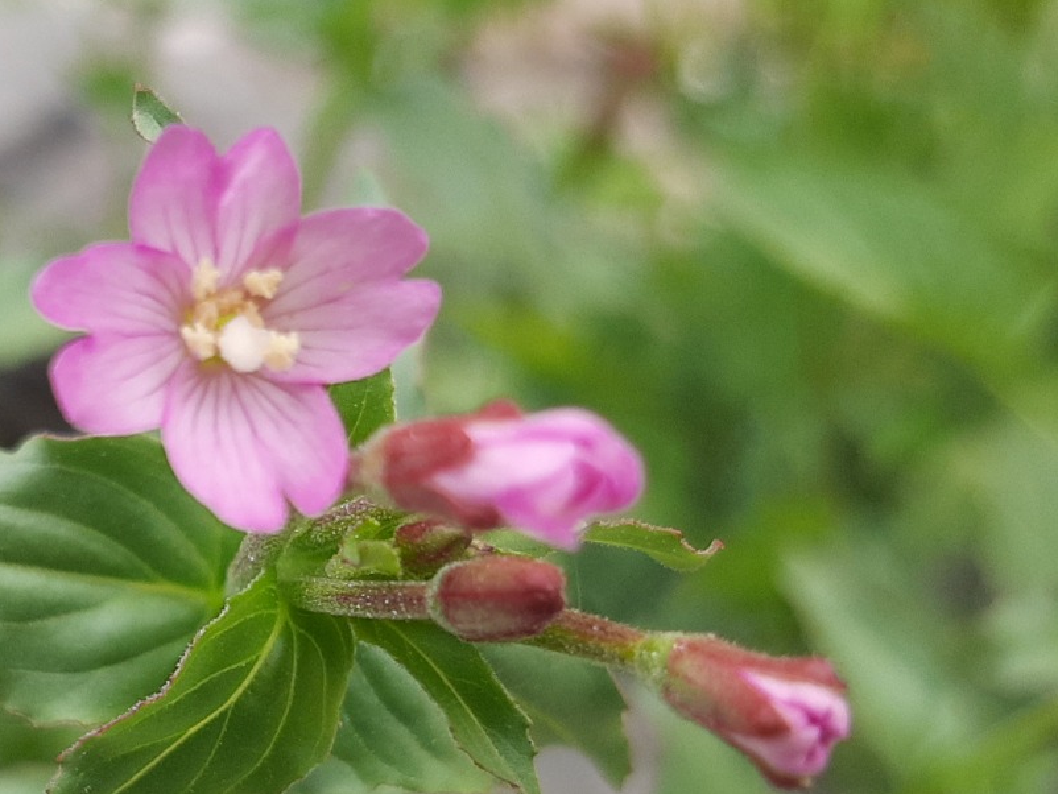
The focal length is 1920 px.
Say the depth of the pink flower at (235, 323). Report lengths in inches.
2.7 inches
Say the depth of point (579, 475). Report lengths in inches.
2.3 inches
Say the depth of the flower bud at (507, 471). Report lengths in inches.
2.3 inches
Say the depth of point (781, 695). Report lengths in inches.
2.4 inches
